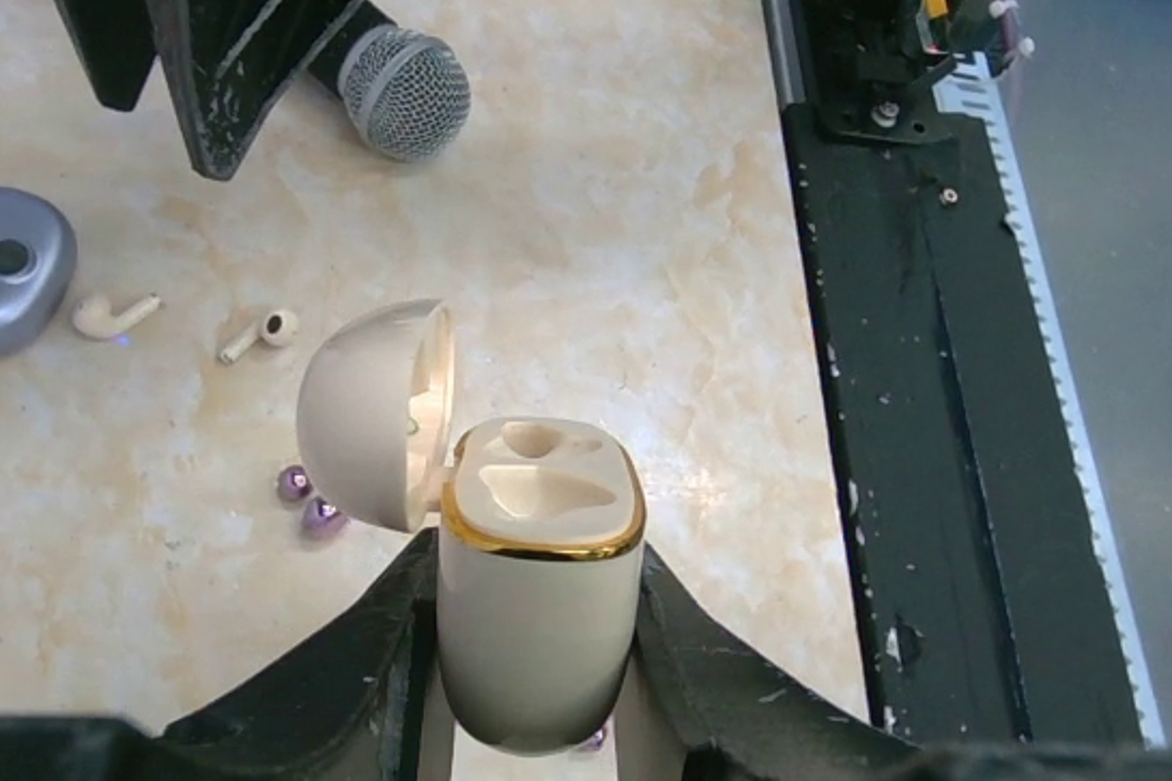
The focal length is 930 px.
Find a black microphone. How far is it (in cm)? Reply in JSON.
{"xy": [392, 74], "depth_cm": 36.4}
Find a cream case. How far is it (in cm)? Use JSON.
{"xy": [532, 495], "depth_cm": 10.0}
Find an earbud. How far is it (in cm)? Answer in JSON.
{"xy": [95, 323], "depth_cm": 34.2}
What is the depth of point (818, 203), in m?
0.45
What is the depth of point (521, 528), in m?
0.09
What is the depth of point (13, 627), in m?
0.30
